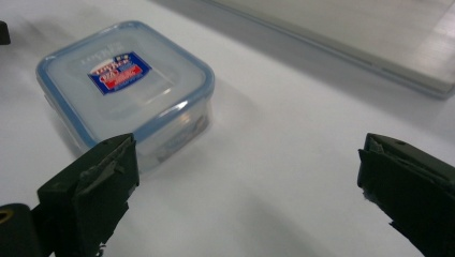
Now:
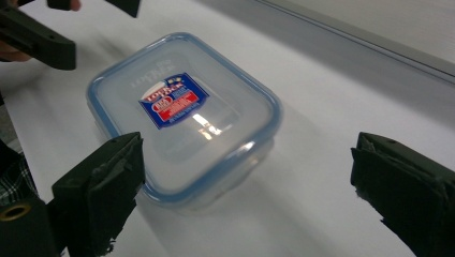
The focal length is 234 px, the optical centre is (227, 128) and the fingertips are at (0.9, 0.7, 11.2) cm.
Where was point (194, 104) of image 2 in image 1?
[138, 75]
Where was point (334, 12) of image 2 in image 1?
[271, 11]
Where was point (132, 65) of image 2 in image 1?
[84, 47]
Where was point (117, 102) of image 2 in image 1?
[67, 76]
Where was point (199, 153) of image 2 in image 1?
[137, 112]
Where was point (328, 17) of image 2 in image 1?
[266, 15]
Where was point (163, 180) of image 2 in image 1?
[103, 134]
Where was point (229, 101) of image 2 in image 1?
[168, 72]
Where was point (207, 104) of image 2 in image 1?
[150, 74]
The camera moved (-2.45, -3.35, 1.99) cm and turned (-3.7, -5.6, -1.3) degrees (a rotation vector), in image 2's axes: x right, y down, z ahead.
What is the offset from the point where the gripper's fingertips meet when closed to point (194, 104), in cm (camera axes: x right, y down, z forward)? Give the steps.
In image 1: (138, 75)
Lens distortion: small
Without the rotation = (138, 75) rotated by (3.7, 5.6, 1.3) degrees = (163, 59)
Disparity in y = 59 - 104 = -45 px
Pixels from centre = 59 - 128 = -69 px
Depth = (focal length · move down - pixels from centre · move ahead) / disparity = (234 · (-3.35) - (-69) · 1.99) / (-45) = (-783.9 - (-137.31)) / (-45) = -646.59 / (-45) = 14.4 cm
Right of the camera = (x - centre x) · depth / focal length = (194 - 227) · 14.4 / 234 = -2.0 cm
Down from the camera = (y - centre y) · depth / focal length = (104 - 128) · 14.4 / 234 = -1.5 cm
From the fingertips = (right, down, depth) - fingertips = (-2.0, -1.5, 14.4) - (0.9, 0.7, 11.2) = (-2.9, -2.2, 3.2) cm
Between the fingers? no
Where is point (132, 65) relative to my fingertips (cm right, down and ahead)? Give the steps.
In image 1: (84, 47)
Lens distortion: small
Without the rotation = (84, 47) rotated by (3.7, 5.6, 1.3) degrees = (113, 32)
Disparity in y = 32 - 65 = -33 px
Pixels from centre = 32 - 128 = -96 px
Depth = (focal length · move down - pixels from centre · move ahead) / disparity = (234 · (-3.35) - (-96) · 1.99) / (-33) = (-783.9 - (-191.04)) / (-33) = -592.86 / (-33) = 18.0 cm
Right of the camera = (x - centre x) · depth / focal length = (132 - 227) · 18.0 / 234 = -7.3 cm
Down from the camera = (y - centre y) · depth / focal length = (65 - 128) · 18.0 / 234 = -4.8 cm
From the fingertips = (right, down, depth) - fingertips = (-7.3, -4.8, 18.0) - (0.9, 0.7, 11.2) = (-8.2, -5.5, 6.8) cm
Between the fingers? no
